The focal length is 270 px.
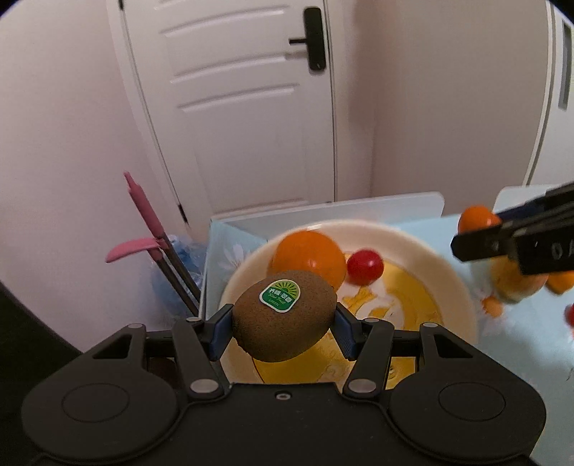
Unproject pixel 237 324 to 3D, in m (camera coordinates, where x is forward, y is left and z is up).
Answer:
(0.130, 0.023, -0.038)

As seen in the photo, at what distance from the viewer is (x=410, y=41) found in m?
0.570

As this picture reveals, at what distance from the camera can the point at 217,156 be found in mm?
1091

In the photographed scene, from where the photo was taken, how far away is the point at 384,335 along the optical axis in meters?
0.091

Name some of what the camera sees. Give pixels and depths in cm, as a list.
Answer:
- brown kiwi (283, 315): 12.4 cm
- red cherry tomato (365, 267): 22.1 cm
- cream plate (445, 272): 20.0 cm

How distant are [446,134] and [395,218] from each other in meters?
0.514

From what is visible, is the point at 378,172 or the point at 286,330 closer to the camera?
the point at 286,330

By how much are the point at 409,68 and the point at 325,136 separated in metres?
0.500

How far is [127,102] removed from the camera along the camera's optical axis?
2.720 feet

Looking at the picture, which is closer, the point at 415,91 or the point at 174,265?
the point at 174,265

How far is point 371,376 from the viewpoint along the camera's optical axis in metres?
0.064

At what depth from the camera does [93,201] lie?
2.114 ft

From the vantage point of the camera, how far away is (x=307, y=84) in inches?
35.89

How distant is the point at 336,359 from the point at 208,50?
106.3cm

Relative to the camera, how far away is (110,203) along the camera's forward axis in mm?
743

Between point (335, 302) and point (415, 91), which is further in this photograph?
point (415, 91)

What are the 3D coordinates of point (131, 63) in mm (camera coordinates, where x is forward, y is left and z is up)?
(733, 594, 720)
